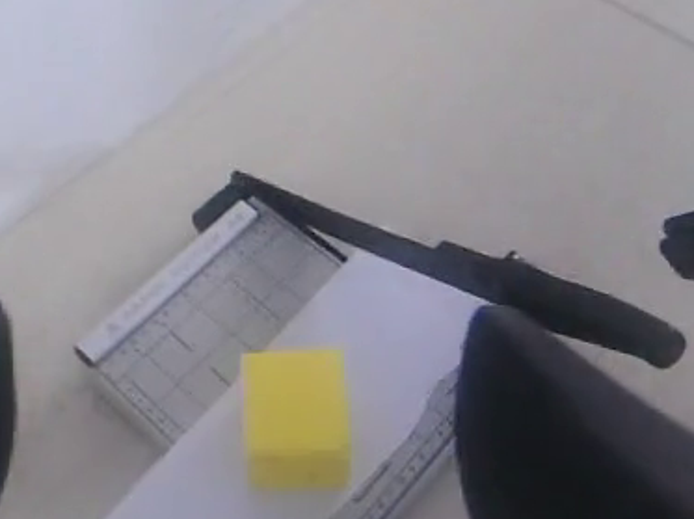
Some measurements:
Of the two, the grey cutter board near 166,350 and the yellow cube near 294,387, the one nearest the camera is the yellow cube.
The estimated distance from the grey cutter board near 166,350 to the yellow cube near 294,387 is 4.7 in.
Edge to edge, the yellow cube near 294,387 spans 2.3 in.
